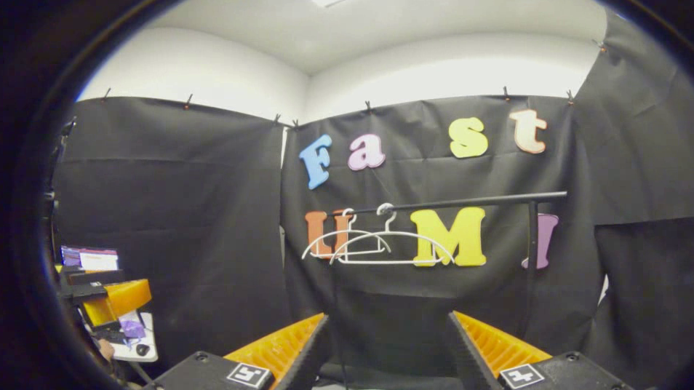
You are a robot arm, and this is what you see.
**Estimate the distance from the camera to pixel (203, 194). Answer in cm.**
Roughly 107.3 centimeters.

**What is the true 3D distance from pixel (404, 70) to pixel (420, 186)? Answer in cm.**
Approximately 83.0 centimeters.

**Say whether pixel (238, 270) is located less than 200 centimeters from the camera that shot this.**
yes

**Depth to pixel (285, 236), please. Answer in cm.**
Around 117.4 centimeters.

**When you look at this picture and think about how far things are from the camera, which would you say is nearer, pixel (420, 186) or pixel (404, 70)?**
Pixel (420, 186).

**Work out which of pixel (405, 164) and pixel (260, 146) is closer to the camera.**
It looks like pixel (405, 164) is nearer.

